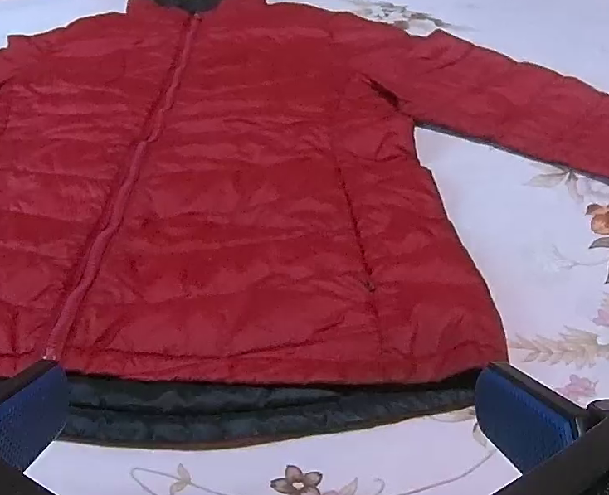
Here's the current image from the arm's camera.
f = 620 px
Camera distance of the surface at 226,444? Give it in cm. Round it. Just the number.
29

Camera distance of the surface at 304,350? Give it in cm. Round it. Just the number.
32

Camera distance of the surface at 559,127? Give it in cm. Round it. Just the number.
52

Camera distance of the surface at 590,37? Give it in cm. Round it. Just the number.
72

